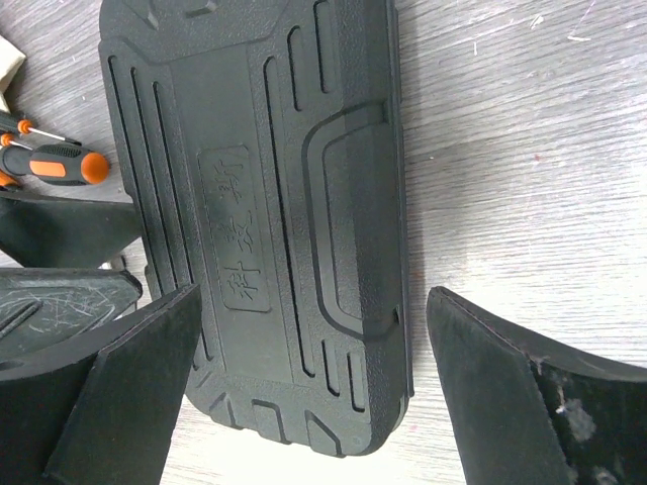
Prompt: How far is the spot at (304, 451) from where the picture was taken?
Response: 30.4 cm from the camera.

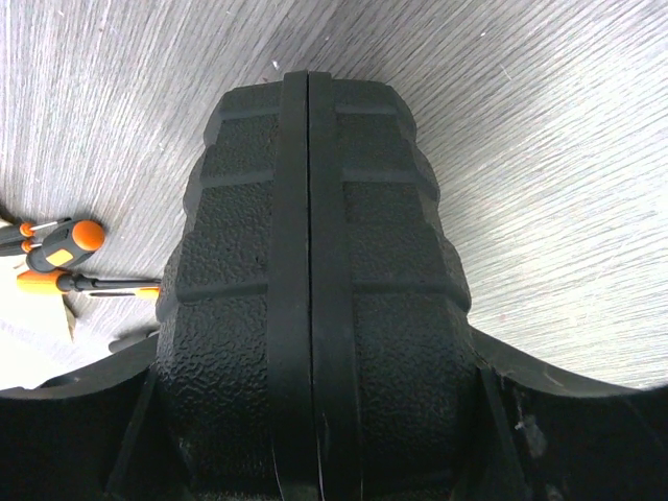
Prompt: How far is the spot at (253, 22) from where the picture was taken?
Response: 16.0 cm from the camera.

